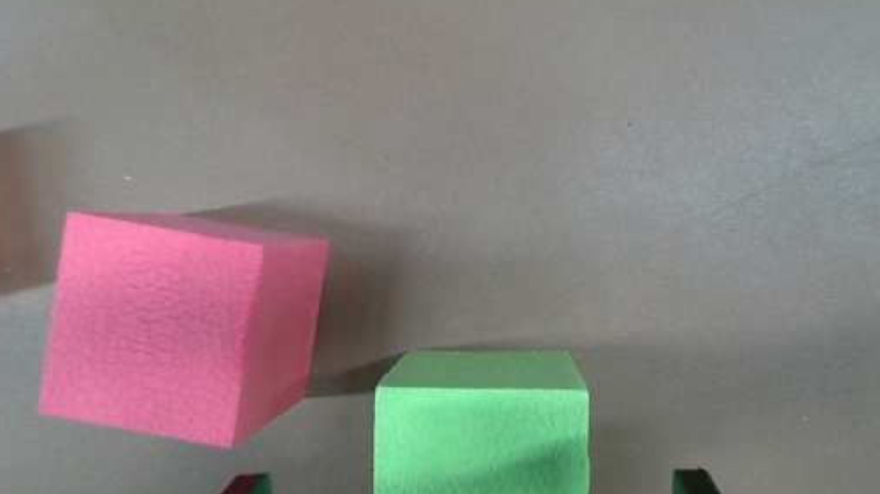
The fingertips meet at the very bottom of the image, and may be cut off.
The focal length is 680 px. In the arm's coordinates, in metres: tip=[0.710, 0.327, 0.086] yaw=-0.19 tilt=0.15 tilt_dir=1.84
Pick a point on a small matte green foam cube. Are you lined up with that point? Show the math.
Small matte green foam cube: at (477, 475)
Where the gripper would land: (486, 449)
Gap right in the image ≈ -0.003 m
Gap up in the image ≈ -0.008 m
Image right, in the arm's axes = (cos(yaw), sin(yaw)) = (cos(-0.19), sin(-0.19)) = (0.982, -0.189)
Image up, in the arm's axes = (-sin(yaw), cos(yaw)) = (0.189, 0.982)
Move = gap right * image right + gap up * image up = -0.003 * (0.982, -0.189) + (-0.008) * (0.189, 0.982) = (-0.004, -0.007) m
Goal = tip + move = (0.710, 0.327) + (-0.004, -0.007) = (0.706, 0.320) m
Length of the move = sqrt((-0.004)^2 + (-0.007)^2) = 0.008 m
Lined up (within 0.02 m)? 0.008 < 0.02, so yes
